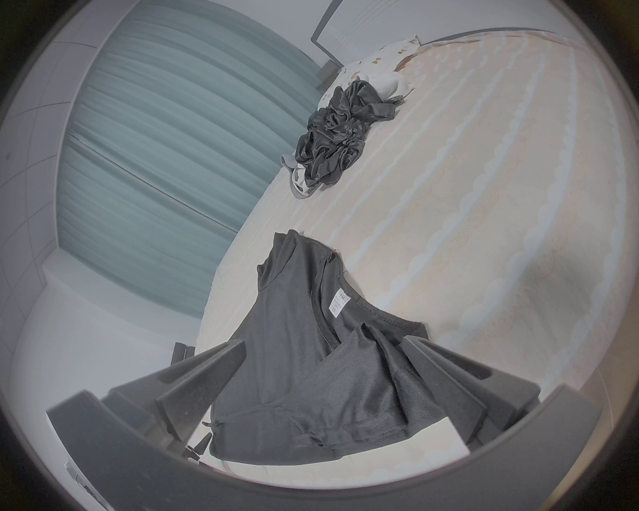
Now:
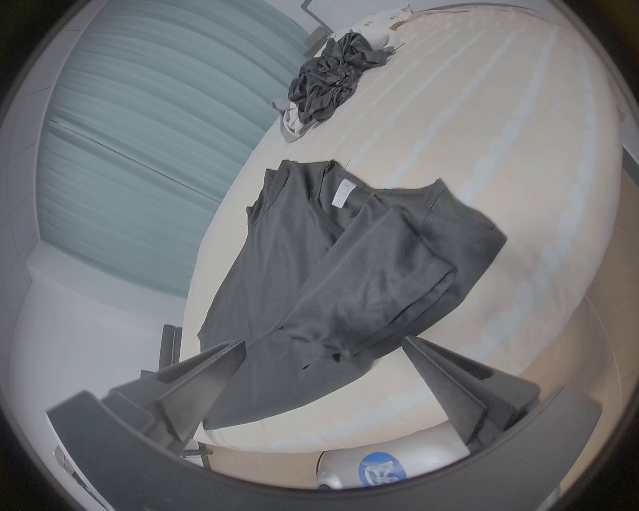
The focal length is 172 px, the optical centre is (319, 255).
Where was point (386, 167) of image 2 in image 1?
[381, 281]
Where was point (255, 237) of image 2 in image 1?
[264, 301]
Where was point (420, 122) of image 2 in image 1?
[423, 227]
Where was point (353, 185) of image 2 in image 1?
[348, 297]
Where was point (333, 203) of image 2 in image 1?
[330, 308]
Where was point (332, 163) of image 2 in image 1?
[333, 254]
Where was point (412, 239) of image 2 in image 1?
[384, 384]
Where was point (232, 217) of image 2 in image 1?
[245, 261]
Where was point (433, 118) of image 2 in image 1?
[438, 226]
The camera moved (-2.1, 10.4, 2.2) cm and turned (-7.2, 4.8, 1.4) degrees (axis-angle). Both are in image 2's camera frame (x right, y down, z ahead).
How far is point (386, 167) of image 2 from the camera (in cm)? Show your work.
Same point in image 1: (381, 281)
Lens distortion: too large to triangulate
Depth ≈ 17.4 cm
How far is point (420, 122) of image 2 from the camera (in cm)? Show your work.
Same point in image 1: (423, 227)
Lens distortion: too large to triangulate
Depth ≈ 15.5 cm
